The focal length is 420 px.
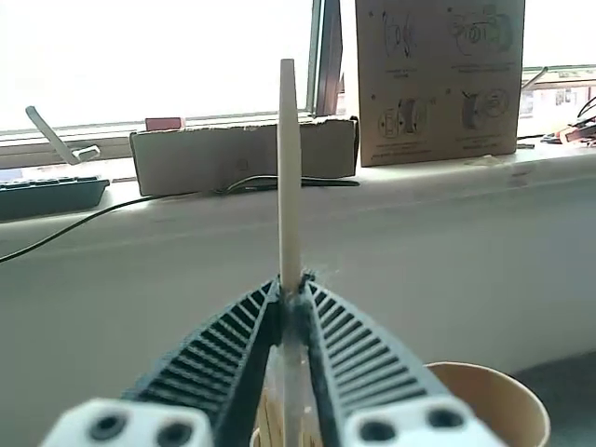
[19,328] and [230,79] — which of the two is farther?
[230,79]

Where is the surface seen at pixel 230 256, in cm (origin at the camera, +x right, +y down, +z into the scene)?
(-6.1, 3.0, 37.7)

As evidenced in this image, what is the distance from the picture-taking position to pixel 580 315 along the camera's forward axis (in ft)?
1.746

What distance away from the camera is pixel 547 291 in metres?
0.505

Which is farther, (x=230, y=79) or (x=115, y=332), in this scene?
(x=230, y=79)

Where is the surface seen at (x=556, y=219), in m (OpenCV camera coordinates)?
(0.291, -0.005, 0.476)

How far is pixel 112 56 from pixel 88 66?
3.8 centimetres

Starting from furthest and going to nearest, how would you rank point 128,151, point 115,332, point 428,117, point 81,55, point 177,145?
point 128,151, point 81,55, point 428,117, point 115,332, point 177,145

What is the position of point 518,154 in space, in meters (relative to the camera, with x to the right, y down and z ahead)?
(0.249, -0.078, 0.478)

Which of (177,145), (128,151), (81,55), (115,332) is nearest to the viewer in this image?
(177,145)

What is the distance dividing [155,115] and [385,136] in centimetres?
43.1

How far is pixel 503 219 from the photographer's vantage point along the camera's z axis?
0.456m

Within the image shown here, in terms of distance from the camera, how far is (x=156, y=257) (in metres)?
0.357

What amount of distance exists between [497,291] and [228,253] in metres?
0.315

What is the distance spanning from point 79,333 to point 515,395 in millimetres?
327

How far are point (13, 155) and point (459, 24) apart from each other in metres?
0.646

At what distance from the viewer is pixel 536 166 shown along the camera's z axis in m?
0.436

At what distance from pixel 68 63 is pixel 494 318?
682 mm

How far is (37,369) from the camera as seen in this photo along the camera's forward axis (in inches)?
13.86

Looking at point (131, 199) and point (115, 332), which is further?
point (115, 332)

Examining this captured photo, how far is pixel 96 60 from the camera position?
2.081 feet

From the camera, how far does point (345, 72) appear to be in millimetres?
487

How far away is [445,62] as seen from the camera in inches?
17.62
